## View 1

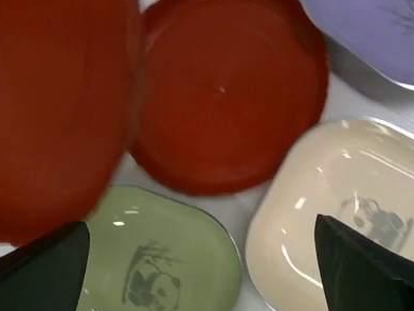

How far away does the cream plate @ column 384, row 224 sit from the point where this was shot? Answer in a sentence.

It's roughly 0.288 m from the lens.

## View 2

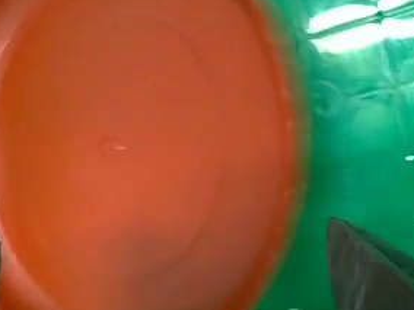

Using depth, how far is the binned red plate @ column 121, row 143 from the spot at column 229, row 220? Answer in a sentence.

My estimate is 0.053 m.

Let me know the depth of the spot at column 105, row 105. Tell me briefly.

0.230 m.

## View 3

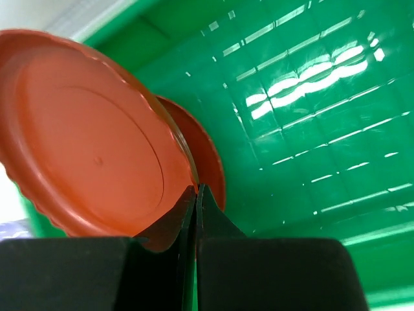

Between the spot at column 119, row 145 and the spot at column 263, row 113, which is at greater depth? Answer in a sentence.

The spot at column 263, row 113 is the farther one.

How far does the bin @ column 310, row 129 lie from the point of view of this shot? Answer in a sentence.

I'd say 0.202 m.

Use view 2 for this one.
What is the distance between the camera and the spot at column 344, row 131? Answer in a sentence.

It's 0.213 m away.

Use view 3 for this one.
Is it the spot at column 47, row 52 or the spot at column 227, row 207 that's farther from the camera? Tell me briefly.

Probably the spot at column 227, row 207.

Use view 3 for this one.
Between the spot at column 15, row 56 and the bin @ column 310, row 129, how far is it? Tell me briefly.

0.205 m

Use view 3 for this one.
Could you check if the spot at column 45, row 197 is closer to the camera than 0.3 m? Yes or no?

Yes

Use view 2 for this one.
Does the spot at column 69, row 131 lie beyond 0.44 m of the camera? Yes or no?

No

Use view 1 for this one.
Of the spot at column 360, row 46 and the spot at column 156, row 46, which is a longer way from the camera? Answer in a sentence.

The spot at column 156, row 46 is the more distant one.

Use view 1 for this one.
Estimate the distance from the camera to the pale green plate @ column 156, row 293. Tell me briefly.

Approximately 0.332 m.

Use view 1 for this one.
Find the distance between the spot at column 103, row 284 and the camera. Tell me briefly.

Approximately 0.346 m.

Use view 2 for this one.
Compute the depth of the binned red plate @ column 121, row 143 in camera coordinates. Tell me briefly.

0.229 m, roughly.

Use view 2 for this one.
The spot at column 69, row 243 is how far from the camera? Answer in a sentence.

I'd say 0.239 m.

